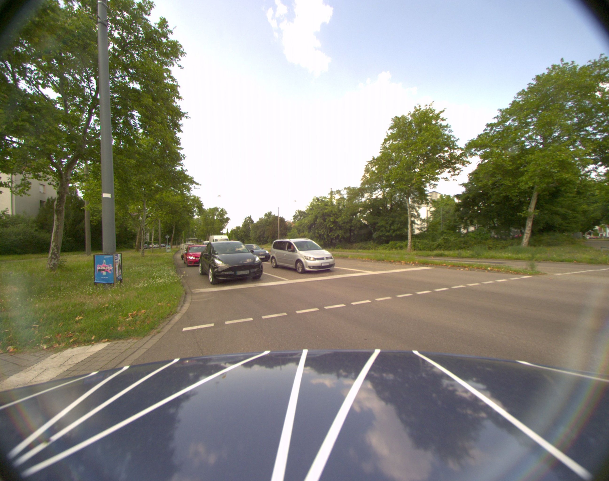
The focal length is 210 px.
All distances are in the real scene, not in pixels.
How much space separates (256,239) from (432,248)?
2445 inches

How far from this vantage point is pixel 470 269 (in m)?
9.50

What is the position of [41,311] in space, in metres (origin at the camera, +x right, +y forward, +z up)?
(-6.05, 4.90, -1.57)

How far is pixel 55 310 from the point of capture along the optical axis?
4780 mm

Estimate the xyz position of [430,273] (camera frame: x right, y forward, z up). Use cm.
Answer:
(560, 960, -135)

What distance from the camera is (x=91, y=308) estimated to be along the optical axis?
195 inches

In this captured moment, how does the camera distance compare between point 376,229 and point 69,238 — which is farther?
point 69,238

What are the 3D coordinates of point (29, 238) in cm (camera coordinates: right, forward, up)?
(-3417, 2643, 49)

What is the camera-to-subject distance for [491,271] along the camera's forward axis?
8876mm

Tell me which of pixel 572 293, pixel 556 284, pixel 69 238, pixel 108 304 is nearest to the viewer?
pixel 108 304

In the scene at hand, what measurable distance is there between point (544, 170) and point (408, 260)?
36.1 feet

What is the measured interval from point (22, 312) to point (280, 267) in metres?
9.18

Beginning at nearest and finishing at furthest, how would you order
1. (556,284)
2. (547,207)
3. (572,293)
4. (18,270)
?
1. (572,293)
2. (556,284)
3. (18,270)
4. (547,207)

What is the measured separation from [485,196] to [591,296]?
23849 millimetres

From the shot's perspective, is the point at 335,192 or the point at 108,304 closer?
the point at 108,304

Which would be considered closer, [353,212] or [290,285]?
[290,285]

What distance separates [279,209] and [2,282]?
179 ft

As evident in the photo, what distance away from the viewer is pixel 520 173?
17.8 m

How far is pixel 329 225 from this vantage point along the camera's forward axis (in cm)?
3080

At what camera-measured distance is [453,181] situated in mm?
20419

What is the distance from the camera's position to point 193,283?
8.96 m

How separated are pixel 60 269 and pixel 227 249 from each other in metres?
9.12

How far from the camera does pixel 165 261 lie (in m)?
16.6
